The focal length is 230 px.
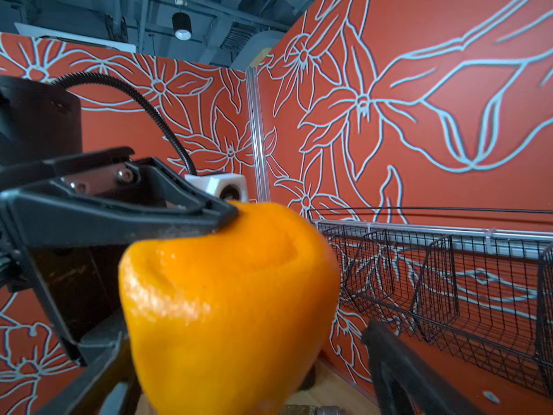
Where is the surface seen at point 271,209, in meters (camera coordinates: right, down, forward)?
(-0.002, 0.001, 0.088)

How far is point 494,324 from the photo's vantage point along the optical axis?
1.329 feet

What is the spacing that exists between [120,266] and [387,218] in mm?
537

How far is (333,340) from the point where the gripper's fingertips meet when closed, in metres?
0.720

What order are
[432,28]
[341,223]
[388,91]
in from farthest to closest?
[341,223]
[388,91]
[432,28]

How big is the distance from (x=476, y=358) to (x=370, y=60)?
21.82 inches

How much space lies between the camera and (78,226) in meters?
0.077

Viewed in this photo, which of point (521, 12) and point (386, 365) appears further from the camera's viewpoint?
point (521, 12)

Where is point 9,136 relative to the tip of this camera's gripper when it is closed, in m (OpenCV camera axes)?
(-0.157, -0.089, 0.034)

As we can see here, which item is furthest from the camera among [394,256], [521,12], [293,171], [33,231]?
[293,171]

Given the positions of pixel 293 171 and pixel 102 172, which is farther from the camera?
pixel 293 171

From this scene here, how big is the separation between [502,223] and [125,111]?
891 mm

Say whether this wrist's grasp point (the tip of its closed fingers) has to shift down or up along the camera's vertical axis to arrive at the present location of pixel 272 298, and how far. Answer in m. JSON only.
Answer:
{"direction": "up", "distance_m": 0.027}

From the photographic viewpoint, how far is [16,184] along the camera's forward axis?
0.089 metres

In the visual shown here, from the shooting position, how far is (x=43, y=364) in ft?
1.807

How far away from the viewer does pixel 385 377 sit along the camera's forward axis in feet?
0.288

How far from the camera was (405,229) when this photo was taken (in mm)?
466

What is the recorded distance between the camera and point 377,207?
53.4cm

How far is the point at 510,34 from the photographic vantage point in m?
0.341

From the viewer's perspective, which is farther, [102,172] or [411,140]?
[411,140]

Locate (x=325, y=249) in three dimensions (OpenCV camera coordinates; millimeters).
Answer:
(15, 12, 75)

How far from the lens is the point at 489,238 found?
0.368 m

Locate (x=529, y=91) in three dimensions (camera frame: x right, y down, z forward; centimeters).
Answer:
(33.6, -14.6, 33.6)

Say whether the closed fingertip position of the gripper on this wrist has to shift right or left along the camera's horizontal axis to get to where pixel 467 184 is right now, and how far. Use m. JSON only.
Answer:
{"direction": "right", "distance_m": 0.318}

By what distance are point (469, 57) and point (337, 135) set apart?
0.882 ft

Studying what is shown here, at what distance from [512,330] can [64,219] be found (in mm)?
558
